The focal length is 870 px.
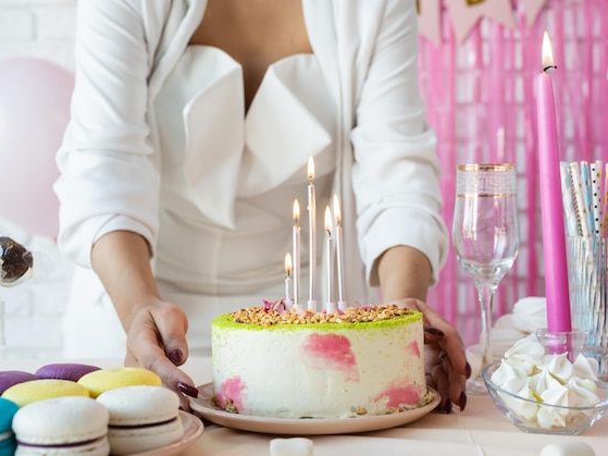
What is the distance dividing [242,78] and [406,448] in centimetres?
86

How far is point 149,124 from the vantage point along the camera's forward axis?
56.5 inches

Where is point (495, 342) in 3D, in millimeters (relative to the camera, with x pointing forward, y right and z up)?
(1213, 267, -160)

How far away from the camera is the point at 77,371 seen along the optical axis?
745mm

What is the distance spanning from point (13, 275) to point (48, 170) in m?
1.17

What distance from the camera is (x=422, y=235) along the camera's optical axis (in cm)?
128

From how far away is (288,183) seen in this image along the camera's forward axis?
1.50 metres

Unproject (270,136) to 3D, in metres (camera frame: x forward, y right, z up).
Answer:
(1.46, -0.06, 0.15)

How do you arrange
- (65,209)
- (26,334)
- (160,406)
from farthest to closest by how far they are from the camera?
1. (26,334)
2. (65,209)
3. (160,406)

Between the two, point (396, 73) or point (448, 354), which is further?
point (396, 73)

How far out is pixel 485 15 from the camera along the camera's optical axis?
3.11 metres

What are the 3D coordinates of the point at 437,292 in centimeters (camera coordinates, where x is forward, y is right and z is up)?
(317, 49, -23)

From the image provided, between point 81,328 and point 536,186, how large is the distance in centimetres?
208

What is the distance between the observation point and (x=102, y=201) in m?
1.24

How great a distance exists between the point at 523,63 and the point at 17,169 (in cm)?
186

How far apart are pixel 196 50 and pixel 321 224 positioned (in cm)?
37

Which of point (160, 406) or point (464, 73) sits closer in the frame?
point (160, 406)

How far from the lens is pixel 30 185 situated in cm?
210

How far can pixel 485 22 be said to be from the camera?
10.3ft

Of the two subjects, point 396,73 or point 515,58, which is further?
point 515,58

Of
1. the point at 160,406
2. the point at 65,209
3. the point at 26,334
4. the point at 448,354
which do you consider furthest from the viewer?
the point at 26,334

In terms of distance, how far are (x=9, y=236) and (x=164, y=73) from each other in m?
0.51

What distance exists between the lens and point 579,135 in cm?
312
